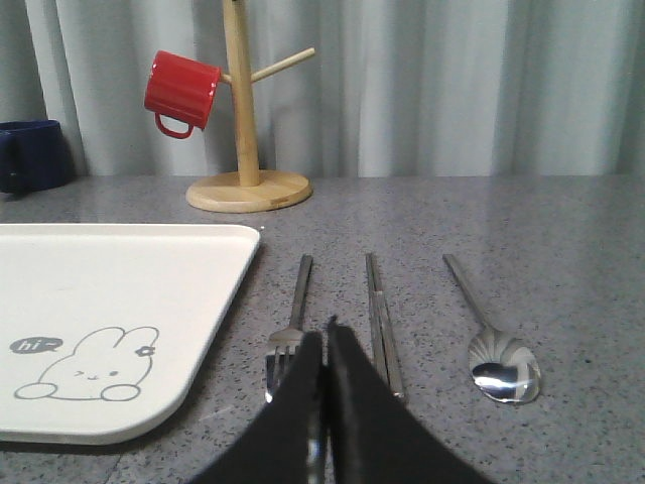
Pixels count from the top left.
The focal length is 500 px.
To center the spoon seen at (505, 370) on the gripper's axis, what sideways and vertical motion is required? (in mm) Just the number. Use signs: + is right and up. (97, -95)
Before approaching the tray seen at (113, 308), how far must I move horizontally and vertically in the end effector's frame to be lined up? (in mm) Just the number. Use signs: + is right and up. (-147, -101)
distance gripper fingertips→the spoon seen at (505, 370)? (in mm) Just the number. 187
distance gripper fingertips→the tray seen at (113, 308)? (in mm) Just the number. 273
